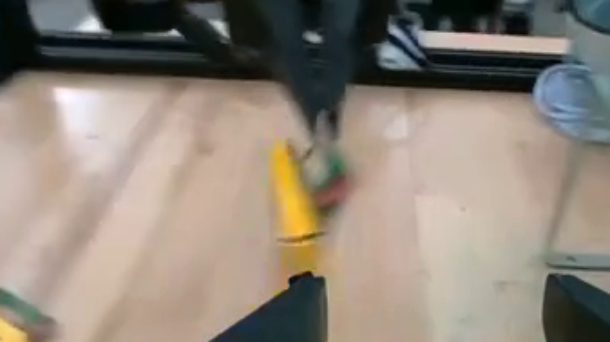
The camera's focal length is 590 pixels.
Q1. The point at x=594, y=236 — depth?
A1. The point at x=594, y=236 sits about 0.414 meters away.

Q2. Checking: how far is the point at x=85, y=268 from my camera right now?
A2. It's 0.405 meters away.

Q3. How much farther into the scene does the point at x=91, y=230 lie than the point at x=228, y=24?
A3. By about 0.183 meters.

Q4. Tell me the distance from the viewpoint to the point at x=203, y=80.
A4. Around 0.660 meters.

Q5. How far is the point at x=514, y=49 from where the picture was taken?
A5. Somewhere near 0.729 meters.

